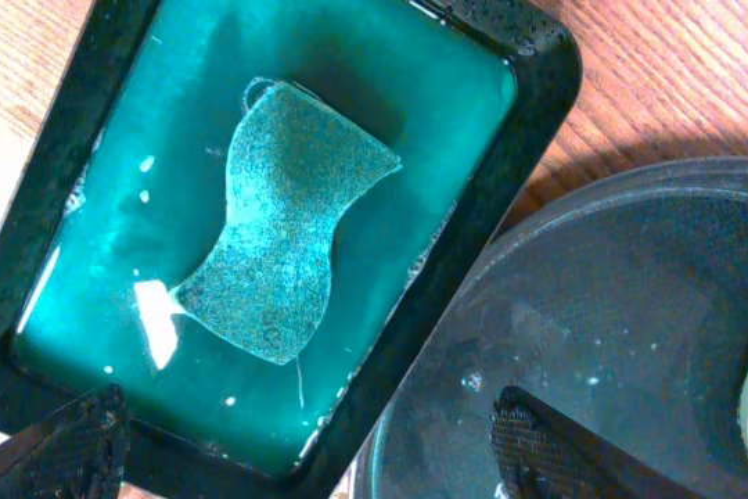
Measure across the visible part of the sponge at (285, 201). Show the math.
Real span ≈ 12.9 cm
Edge pixels: (217, 335), (333, 109)
Span in pixels = √((333 - 217)² + (335 - 109)²) = 254 px
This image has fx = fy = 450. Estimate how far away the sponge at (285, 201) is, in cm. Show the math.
Depth = focal length · real span / span in pixels = 450 · 12.9 / 254 = 22.9 cm
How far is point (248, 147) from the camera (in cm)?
21.5
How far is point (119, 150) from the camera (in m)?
0.215
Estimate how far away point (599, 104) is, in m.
0.229
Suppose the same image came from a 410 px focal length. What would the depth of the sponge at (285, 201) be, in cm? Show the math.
Depth = focal length · real span / span in pixels = 410 · 12.9 / 254 = 20.8 cm
